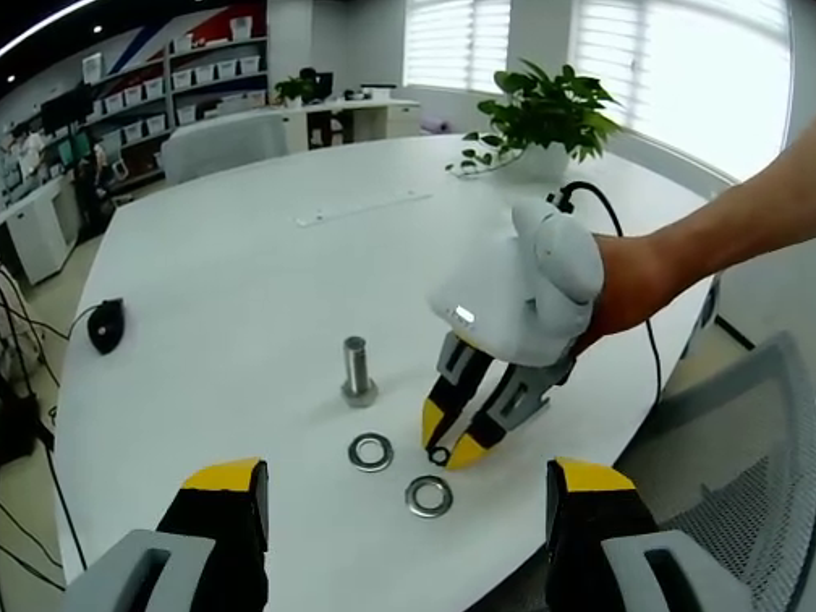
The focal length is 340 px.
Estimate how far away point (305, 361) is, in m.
0.34
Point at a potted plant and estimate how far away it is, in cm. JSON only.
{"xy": [551, 122], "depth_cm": 74.4}
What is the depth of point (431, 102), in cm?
320.2
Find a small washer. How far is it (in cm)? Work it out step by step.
Location: (368, 437)
Edge pixels: (348, 452), (392, 452)
Apparent size = 392 - 348 = 44 px
Physical size: about 3.6 cm
Distance = focal length * physical size / apparent size = 340 * 3.6 / 44 = 27.8 cm
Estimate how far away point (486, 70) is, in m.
2.62
